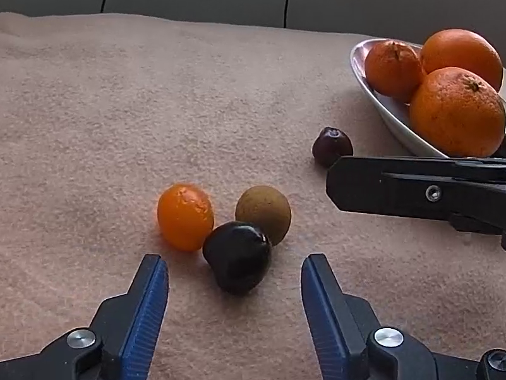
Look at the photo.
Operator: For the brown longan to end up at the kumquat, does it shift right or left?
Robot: left
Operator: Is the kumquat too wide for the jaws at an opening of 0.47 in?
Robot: yep
